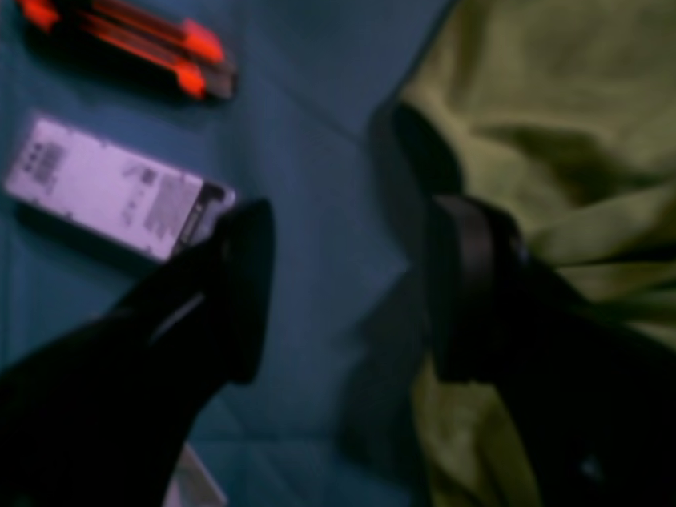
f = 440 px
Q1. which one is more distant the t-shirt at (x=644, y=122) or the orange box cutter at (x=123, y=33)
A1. I'd go with the orange box cutter.

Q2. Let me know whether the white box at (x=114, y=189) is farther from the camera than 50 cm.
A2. No.

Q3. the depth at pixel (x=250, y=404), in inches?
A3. Somewhere near 8.7 in.

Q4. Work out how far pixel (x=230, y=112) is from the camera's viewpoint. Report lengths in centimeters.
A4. That's 24.2 cm.

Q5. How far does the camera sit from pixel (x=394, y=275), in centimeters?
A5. Somewhere near 21.3 cm.

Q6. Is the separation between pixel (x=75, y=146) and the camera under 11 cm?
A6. No.

